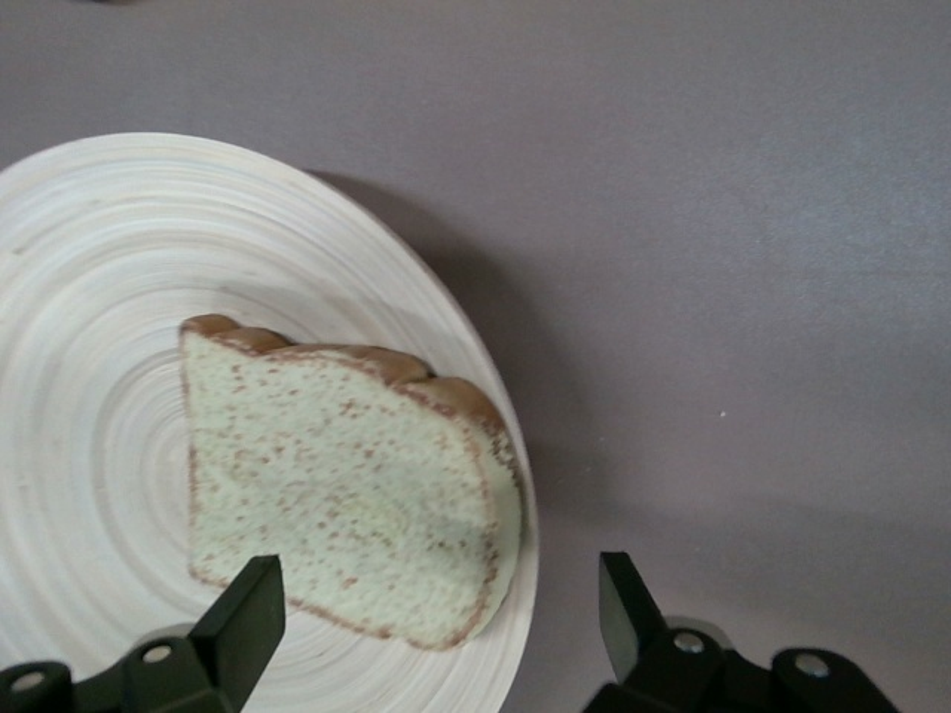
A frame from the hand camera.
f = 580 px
- If the plate at pixel (134,233) were pushed to the right in the image, would it end up nearer the photo's centre?
- Yes
- Where should a robot be, right or left of the plate at pixel (134,233), to push it away from the side edge of the picture it's nearest?
- Left
